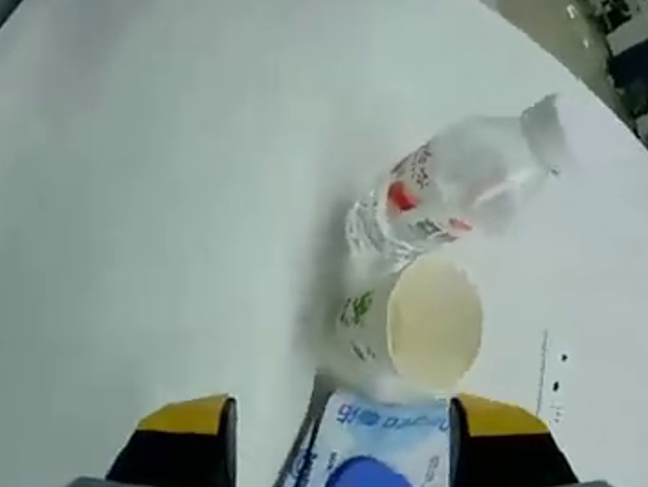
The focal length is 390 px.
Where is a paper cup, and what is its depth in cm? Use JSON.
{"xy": [406, 331], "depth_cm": 18.7}
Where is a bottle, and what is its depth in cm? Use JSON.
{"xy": [470, 179], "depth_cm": 16.9}
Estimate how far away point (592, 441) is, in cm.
33.9
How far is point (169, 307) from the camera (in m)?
0.21
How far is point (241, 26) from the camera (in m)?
0.29
